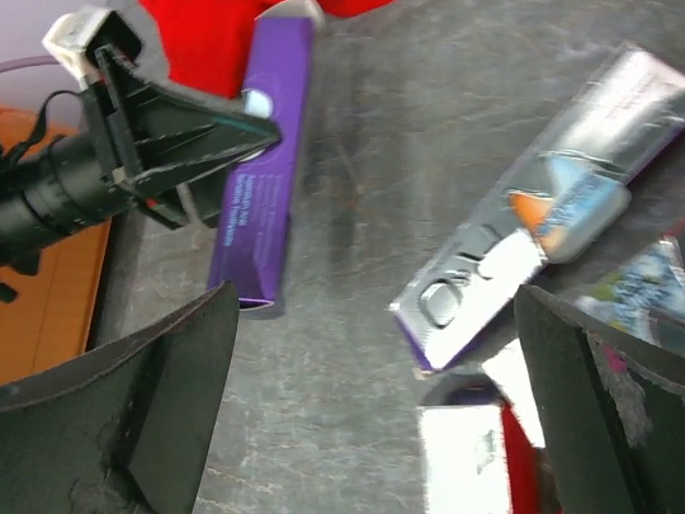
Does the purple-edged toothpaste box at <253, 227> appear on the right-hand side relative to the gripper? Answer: No
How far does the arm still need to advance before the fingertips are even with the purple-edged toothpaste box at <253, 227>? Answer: About 4.2 inches
